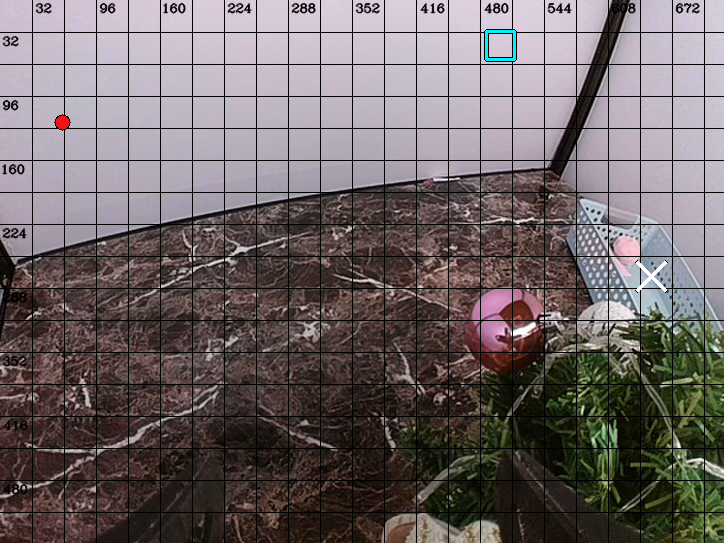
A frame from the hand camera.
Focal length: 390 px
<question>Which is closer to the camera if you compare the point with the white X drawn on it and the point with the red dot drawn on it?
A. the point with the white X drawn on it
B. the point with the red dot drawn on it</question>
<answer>B</answer>
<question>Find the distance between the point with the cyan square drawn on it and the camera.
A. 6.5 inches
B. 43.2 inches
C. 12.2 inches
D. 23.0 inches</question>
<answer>D</answer>
